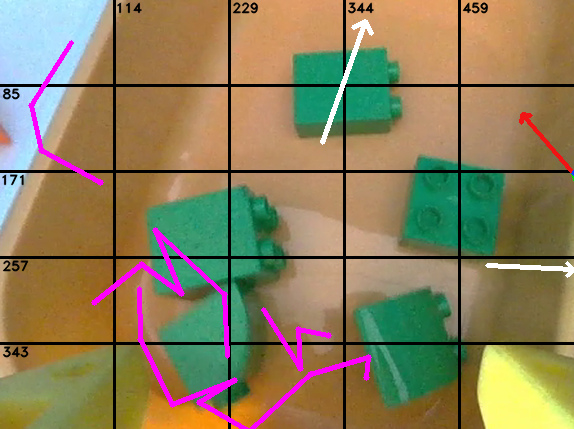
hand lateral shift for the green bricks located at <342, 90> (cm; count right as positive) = 1.3
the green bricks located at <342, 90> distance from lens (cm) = 20.2
